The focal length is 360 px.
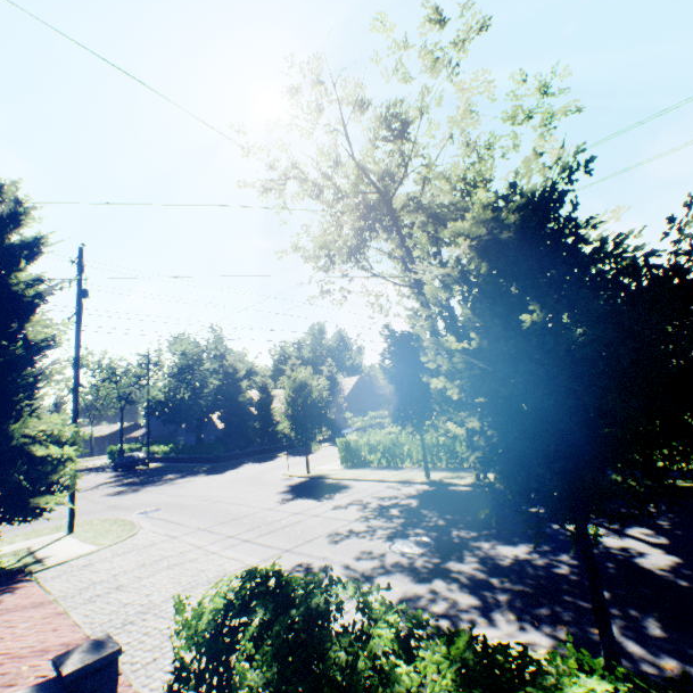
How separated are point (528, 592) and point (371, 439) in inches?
632

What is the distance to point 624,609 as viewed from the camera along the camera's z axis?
5.68 metres

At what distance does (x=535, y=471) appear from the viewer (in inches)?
160

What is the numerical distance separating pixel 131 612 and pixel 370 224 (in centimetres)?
1968

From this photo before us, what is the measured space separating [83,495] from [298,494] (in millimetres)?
16565

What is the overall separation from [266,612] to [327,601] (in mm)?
589

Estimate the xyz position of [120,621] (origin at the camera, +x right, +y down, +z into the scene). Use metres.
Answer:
(-4.26, 5.17, 6.91)

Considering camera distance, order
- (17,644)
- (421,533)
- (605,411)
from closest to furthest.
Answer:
1. (605,411)
2. (17,644)
3. (421,533)

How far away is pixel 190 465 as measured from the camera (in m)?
34.2

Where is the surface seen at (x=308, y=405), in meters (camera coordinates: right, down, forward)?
(-2.20, 3.47, 21.44)

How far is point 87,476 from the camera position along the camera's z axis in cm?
3651

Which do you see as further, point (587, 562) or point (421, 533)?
point (421, 533)

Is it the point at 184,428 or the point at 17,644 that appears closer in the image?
the point at 17,644

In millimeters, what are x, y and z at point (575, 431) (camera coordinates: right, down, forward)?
(2249, 837, 3613)

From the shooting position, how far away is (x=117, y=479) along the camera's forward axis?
30.5 meters

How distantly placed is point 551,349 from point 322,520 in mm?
10111

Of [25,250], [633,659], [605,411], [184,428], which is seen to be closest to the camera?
[605,411]

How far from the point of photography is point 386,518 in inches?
456

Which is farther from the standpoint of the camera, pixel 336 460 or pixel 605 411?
pixel 336 460

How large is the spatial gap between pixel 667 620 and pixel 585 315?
17.1ft

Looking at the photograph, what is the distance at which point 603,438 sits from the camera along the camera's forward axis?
393cm

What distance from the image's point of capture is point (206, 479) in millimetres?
24591

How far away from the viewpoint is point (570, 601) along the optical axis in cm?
603
